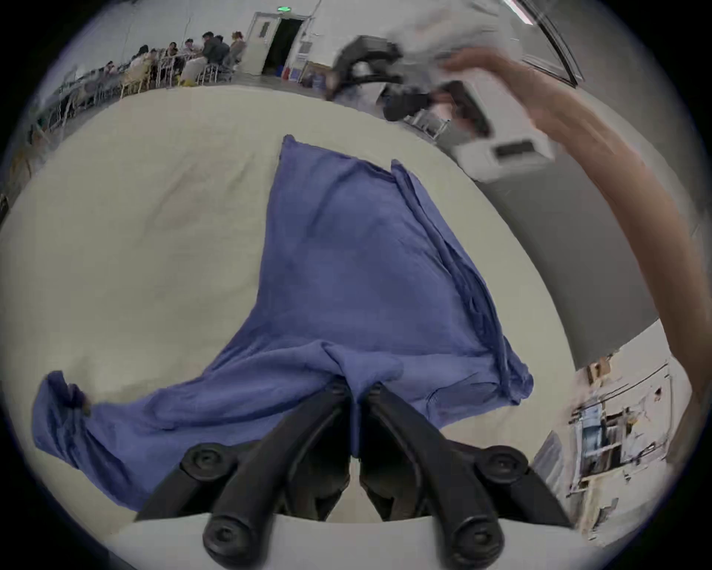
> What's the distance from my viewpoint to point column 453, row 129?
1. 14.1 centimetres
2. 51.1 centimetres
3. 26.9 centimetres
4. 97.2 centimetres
4
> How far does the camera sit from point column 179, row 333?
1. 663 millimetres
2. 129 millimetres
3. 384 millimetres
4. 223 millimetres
2
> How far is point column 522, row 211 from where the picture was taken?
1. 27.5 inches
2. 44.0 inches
1
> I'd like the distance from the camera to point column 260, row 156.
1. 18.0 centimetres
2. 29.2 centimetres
2
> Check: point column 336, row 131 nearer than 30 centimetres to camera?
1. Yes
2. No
2
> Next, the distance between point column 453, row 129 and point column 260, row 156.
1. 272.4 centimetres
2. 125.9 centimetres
2
